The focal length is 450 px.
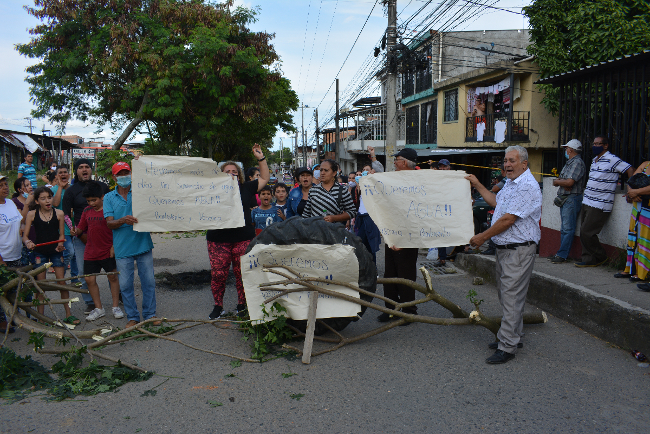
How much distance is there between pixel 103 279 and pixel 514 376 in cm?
665

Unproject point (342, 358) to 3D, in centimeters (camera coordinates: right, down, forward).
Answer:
(16, 131, 417)

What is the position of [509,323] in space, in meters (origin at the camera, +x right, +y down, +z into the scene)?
(1.66, 0.95, 4.02)

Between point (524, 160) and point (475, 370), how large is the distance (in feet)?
6.24

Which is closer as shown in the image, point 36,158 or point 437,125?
point 437,125

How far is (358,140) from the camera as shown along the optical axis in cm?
4066

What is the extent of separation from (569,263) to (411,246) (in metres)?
3.62

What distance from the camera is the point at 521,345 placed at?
169 inches

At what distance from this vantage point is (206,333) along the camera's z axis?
16.2 feet

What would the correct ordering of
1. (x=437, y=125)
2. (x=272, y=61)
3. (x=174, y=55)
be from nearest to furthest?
(x=174, y=55) < (x=272, y=61) < (x=437, y=125)

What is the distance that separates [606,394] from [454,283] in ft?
12.3

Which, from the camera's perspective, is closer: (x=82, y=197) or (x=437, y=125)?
(x=82, y=197)

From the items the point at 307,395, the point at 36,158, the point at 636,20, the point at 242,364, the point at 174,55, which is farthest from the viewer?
the point at 36,158

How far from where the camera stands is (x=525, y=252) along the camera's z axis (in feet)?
13.2

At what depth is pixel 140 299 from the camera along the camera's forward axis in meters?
6.55

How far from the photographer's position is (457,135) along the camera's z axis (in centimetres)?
2388

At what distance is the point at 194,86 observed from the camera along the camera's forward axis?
17.8m

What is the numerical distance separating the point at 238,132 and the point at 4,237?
67.4ft

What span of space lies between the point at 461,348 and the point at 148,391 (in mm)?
2860

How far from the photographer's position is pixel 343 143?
148 feet

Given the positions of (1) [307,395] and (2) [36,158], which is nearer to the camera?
(1) [307,395]

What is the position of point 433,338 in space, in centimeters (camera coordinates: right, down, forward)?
(112, 126, 465)

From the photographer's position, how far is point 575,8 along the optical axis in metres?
13.8
